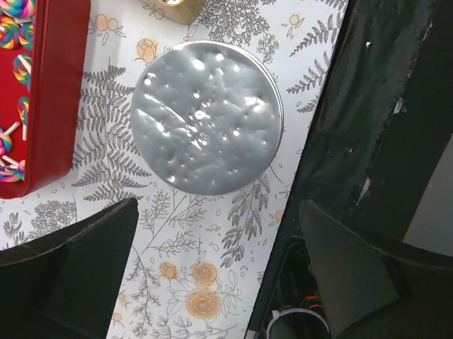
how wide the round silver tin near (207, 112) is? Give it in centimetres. 8.2 cm
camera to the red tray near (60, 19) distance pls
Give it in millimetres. 200 mm
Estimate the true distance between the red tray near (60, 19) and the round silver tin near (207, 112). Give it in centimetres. 14.7 cm
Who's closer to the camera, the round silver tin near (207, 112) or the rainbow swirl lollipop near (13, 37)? the round silver tin
